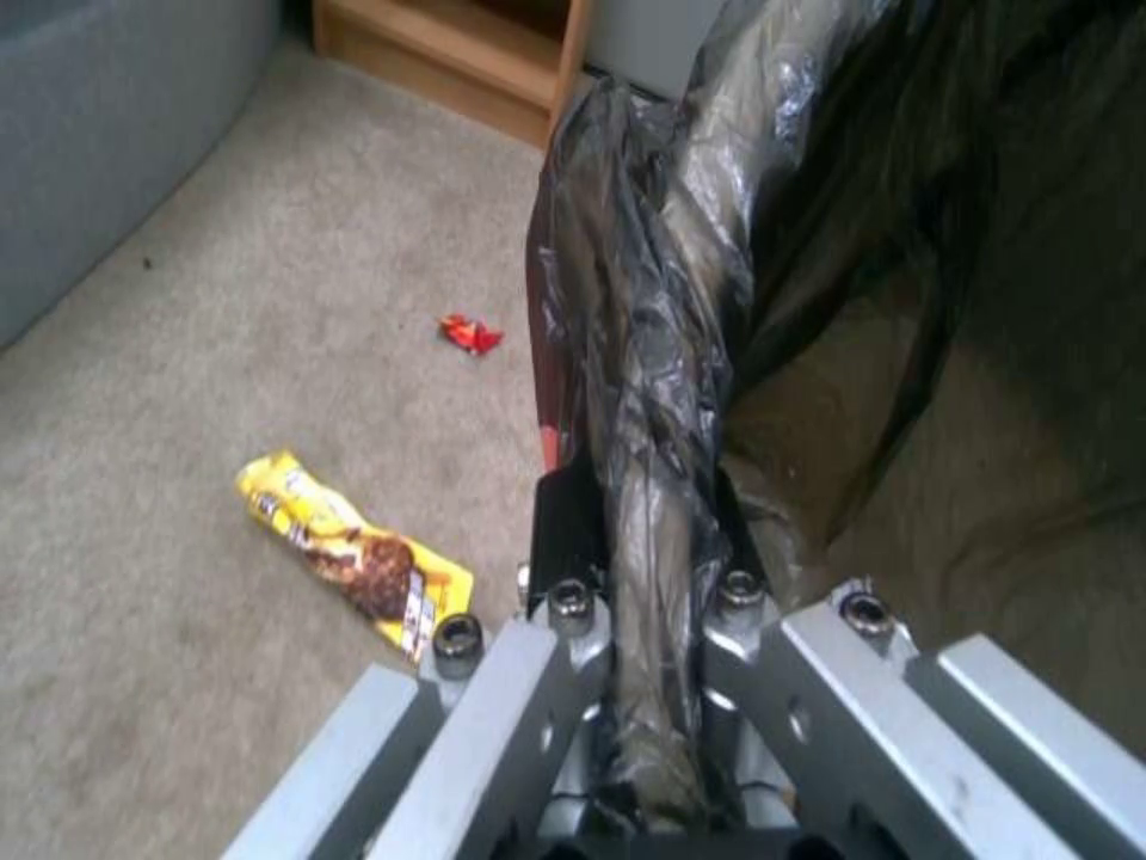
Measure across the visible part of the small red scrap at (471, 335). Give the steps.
Physical span ≈ 6.8 cm
Edges: (440, 323), (497, 345)
Apparent span = √((497 − 440)² + (345 − 323)²) = 61 px
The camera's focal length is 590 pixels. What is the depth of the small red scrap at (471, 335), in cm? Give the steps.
Distance from the camera = focal length × physical span / apparent span = 590 × 6.8 / 61 = 65.8 cm
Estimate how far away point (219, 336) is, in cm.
58.0
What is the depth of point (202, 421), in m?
0.526
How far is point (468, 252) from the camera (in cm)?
77.8
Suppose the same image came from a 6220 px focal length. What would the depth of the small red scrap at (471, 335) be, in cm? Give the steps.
Distance from the camera = focal length × physical span / apparent span = 6220 × 6.8 / 61 = 693.4 cm
